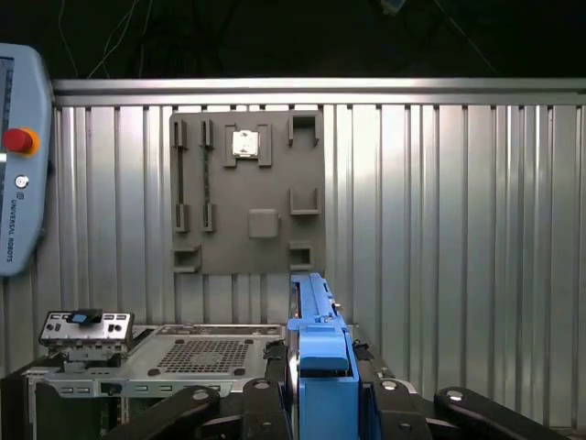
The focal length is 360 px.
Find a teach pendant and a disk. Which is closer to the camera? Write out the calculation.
Teach pendant: pixel (19, 156), depth ≈ 45.2 cm
Disk: pixel (322, 367), depth ≈ 12.4 cm
Comparison: 12.4 < 45.2
Closer to the camera: disk
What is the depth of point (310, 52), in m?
1.29
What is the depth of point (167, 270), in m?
0.50
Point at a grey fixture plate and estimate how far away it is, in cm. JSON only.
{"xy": [248, 192], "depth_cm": 48.6}
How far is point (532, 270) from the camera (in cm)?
50.0
